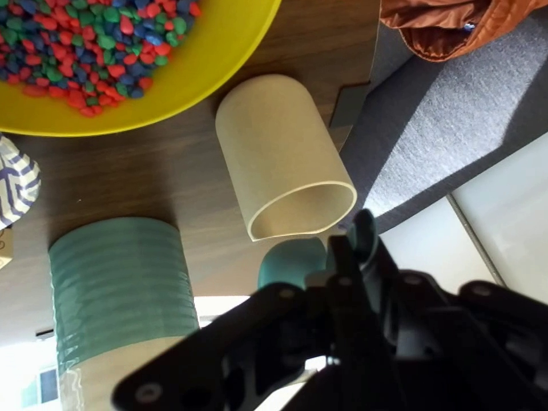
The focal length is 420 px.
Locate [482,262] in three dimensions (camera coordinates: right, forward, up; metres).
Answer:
(0.795, 1.579, -0.217)

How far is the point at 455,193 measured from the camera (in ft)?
5.546

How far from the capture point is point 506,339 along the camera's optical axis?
108mm

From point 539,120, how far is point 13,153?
5.007 feet

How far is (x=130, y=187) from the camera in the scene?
39.3cm

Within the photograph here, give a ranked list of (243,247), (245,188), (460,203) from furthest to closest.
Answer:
(460,203)
(243,247)
(245,188)

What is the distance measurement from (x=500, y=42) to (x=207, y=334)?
4.621 ft

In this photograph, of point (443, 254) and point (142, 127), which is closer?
point (142, 127)

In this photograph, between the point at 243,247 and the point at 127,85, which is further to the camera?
the point at 243,247

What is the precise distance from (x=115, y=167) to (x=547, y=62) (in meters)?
1.314

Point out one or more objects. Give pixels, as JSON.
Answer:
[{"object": "scoop", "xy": [287, 262]}]

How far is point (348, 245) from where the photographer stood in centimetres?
15.4

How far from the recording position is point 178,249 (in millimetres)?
465

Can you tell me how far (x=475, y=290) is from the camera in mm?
118

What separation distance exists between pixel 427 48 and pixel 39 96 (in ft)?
2.339

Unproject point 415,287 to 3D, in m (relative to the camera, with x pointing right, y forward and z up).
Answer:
(0.042, 0.123, -0.024)

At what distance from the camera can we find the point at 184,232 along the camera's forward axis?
0.504m

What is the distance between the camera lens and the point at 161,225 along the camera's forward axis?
458mm
